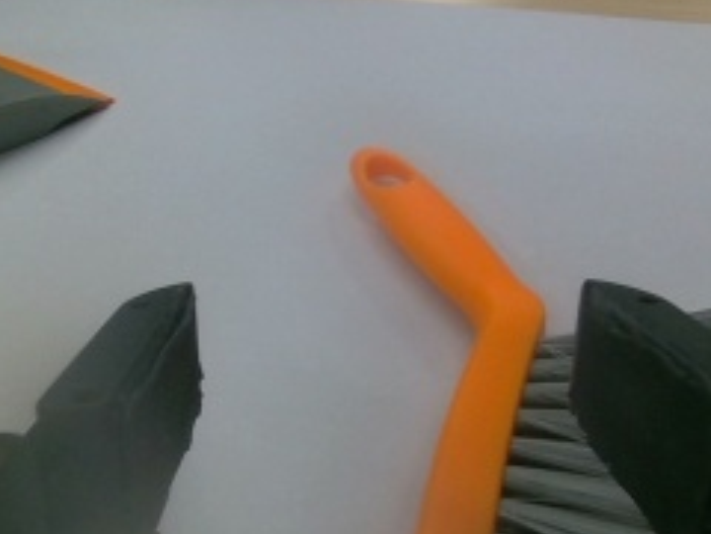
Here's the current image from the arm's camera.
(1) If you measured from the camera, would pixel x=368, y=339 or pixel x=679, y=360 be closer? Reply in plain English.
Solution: Pixel x=679, y=360 is closer.
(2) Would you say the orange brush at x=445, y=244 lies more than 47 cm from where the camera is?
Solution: Nope
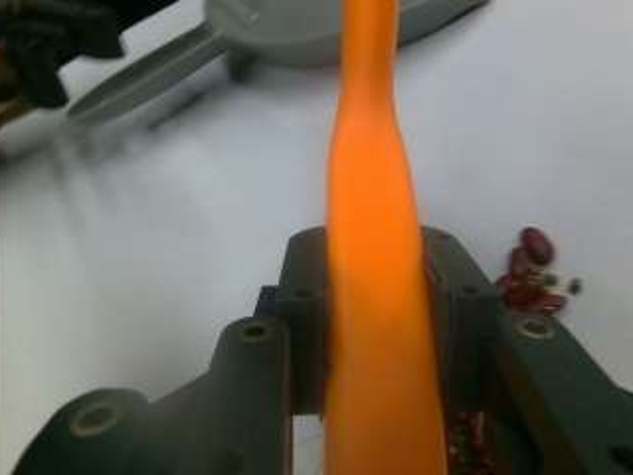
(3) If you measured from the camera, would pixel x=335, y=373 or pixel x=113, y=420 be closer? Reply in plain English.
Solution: Pixel x=113, y=420 is closer.
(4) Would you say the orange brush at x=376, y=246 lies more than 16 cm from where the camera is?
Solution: Nope
